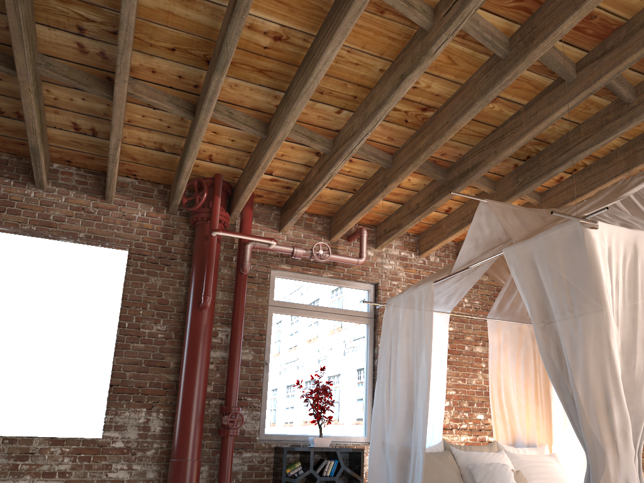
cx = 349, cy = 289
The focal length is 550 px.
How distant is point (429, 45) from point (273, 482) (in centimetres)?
408

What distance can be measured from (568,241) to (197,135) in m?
2.85

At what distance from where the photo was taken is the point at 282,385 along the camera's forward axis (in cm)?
577

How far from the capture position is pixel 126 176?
5.46 meters

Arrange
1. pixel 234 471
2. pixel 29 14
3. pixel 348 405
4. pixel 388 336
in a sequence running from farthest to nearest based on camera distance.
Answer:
1. pixel 348 405
2. pixel 234 471
3. pixel 388 336
4. pixel 29 14

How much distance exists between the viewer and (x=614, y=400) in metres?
2.71

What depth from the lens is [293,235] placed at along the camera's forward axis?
20.0ft

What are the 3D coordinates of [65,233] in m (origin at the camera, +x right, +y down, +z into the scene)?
(-2.63, -0.52, 5.14)

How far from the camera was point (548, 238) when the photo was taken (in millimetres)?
3141

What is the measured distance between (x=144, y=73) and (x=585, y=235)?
322cm

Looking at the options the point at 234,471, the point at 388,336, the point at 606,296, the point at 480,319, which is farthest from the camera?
the point at 480,319

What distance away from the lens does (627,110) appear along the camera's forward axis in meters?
4.17

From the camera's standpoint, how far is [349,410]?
601cm

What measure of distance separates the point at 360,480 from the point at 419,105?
11.6ft

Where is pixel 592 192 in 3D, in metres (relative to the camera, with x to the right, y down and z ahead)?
(2.25, -0.90, 5.17)

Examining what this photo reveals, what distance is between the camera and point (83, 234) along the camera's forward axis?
5210 millimetres

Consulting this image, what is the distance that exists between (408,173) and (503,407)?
7.67ft

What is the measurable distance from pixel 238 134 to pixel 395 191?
176cm

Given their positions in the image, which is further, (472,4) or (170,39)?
(170,39)

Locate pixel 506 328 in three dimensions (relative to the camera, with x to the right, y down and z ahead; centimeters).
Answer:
(153, 38, 540)

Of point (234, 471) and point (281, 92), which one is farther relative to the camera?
point (234, 471)

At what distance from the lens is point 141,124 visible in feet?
15.2

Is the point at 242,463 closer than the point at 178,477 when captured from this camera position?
No
